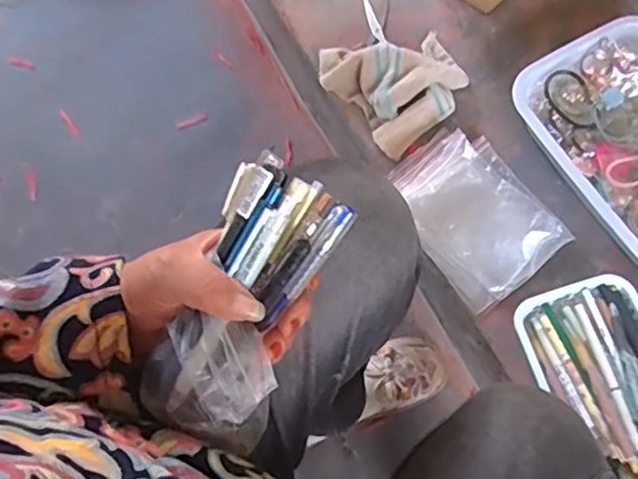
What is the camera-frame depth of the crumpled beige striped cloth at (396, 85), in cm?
77.3
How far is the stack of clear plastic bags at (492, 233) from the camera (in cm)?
70.5
